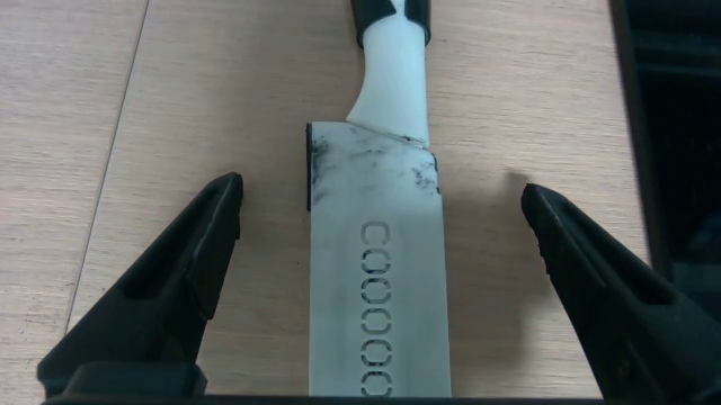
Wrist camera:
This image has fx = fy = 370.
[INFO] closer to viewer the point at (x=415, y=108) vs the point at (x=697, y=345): point at (x=697, y=345)
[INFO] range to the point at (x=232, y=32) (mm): 139
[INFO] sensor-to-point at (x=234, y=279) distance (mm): 124
